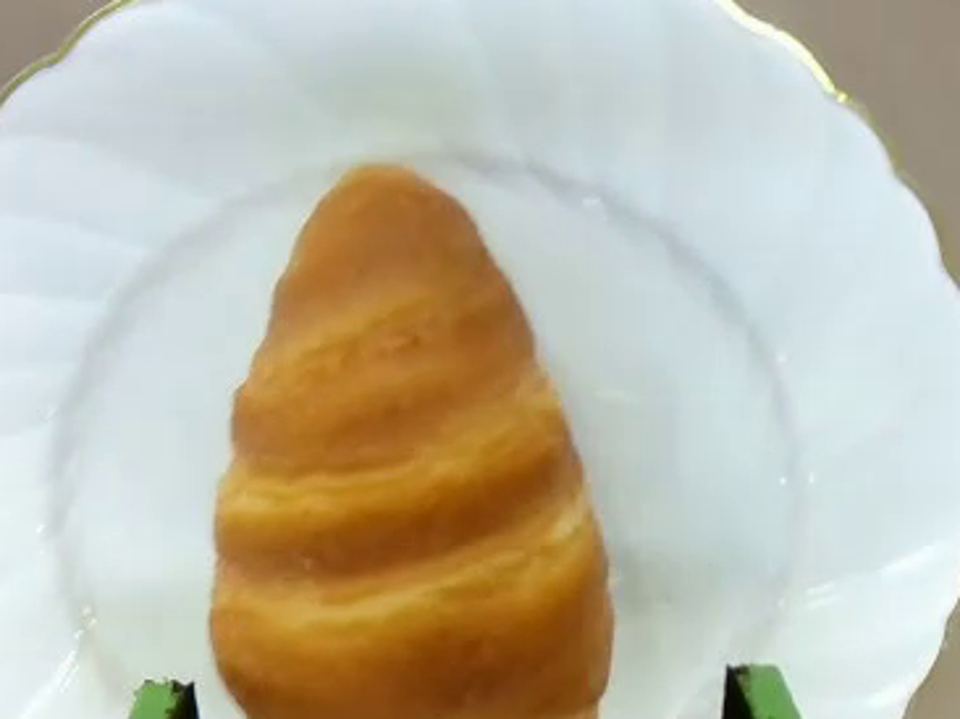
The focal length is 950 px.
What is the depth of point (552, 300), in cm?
16.0
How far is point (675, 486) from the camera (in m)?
0.172
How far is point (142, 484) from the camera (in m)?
0.169
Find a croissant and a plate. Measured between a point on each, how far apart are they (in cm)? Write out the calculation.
Croissant: pixel (407, 534), depth ~ 13.8 cm
Plate: pixel (809, 263), depth ~ 15.5 cm
Gap in the image plane ~ 8.3 cm
Depth gap = 15.5 - 13.8 = 1.7 cm
Straight-line distance = sqrt(gap in the image plane**2 + depth gap**2) = sqrt(8.3**2 + 1.7**2) = 8.5 cm
